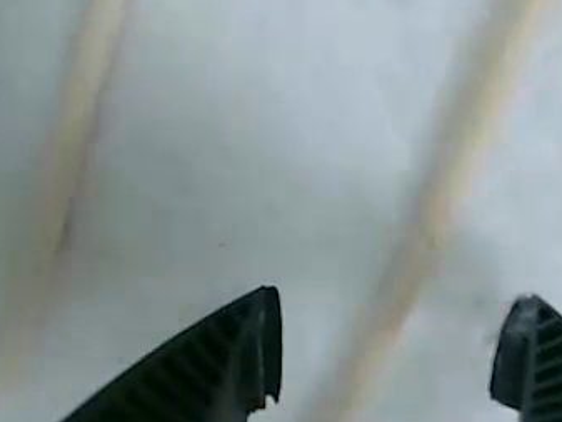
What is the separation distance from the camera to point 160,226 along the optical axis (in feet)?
0.44

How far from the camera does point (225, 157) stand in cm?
12.8

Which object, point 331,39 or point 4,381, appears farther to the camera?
point 4,381

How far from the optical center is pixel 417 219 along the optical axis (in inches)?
5.07

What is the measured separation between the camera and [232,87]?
123 millimetres

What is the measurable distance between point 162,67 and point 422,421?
0.269 ft

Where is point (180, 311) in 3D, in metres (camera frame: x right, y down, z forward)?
(-0.018, 0.019, 0.140)

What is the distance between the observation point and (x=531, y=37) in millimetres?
116

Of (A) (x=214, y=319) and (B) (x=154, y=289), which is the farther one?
(B) (x=154, y=289)

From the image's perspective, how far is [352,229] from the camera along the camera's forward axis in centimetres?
13.1

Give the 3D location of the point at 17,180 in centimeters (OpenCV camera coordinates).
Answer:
(-4.5, -0.5, 13.3)

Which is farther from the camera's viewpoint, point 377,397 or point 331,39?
point 377,397

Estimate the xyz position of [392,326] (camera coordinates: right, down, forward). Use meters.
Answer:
(0.021, 0.021, 0.137)

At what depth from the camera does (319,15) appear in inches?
4.64

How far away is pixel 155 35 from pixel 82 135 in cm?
2.2

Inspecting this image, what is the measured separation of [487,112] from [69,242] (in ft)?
0.25

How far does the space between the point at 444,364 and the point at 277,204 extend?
44 mm

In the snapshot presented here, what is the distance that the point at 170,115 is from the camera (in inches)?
4.96

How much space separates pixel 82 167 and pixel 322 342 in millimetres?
53

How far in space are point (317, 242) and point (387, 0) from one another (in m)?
0.04

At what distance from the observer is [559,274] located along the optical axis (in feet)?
0.43
